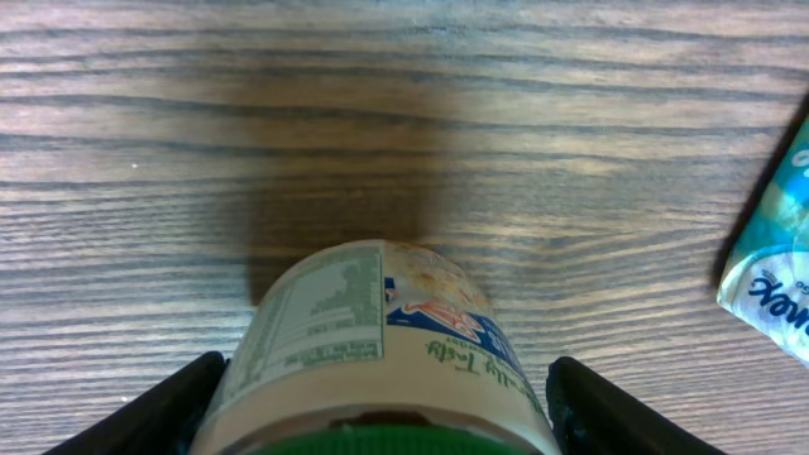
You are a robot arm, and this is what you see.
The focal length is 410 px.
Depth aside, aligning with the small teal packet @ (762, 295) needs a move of 9.2 cm to the right and 1.2 cm up.
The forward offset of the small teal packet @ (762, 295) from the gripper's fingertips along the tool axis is 1.5 cm.
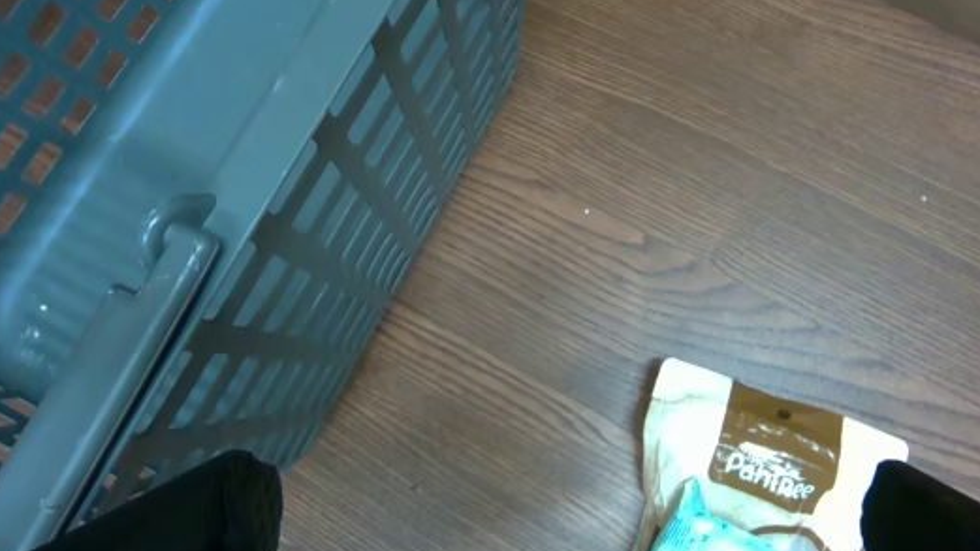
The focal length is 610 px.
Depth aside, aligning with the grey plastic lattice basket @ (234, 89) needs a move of 22.8 cm to the left and 0.1 cm up.
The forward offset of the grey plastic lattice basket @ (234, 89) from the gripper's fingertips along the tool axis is 36.1 cm.
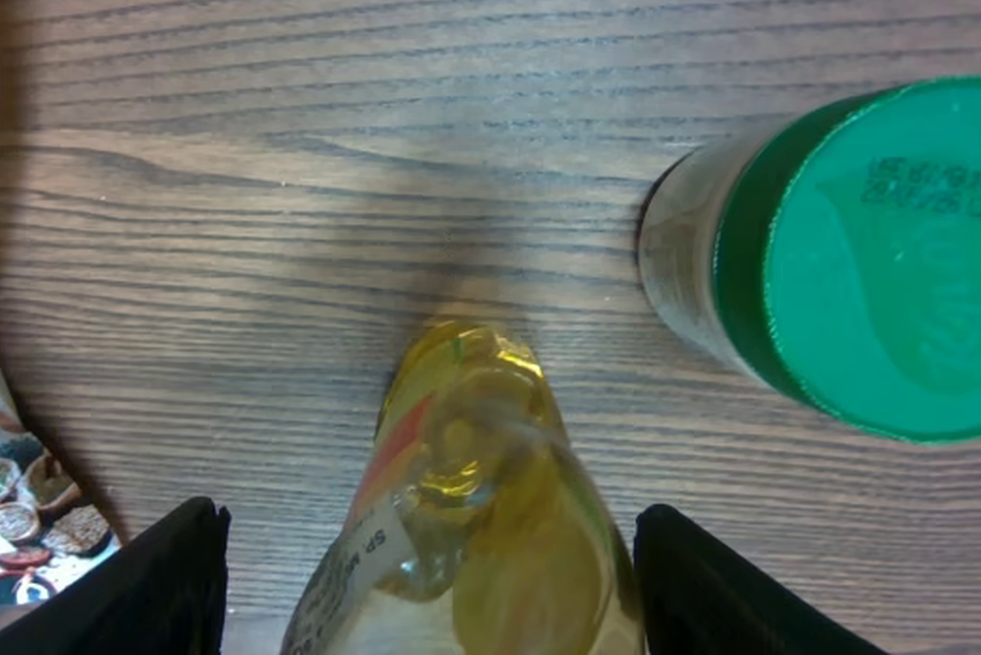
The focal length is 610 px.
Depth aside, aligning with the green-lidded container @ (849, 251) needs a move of 7.2 cm to the right and 3.6 cm up.
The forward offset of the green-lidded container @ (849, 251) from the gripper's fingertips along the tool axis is 3.2 cm.
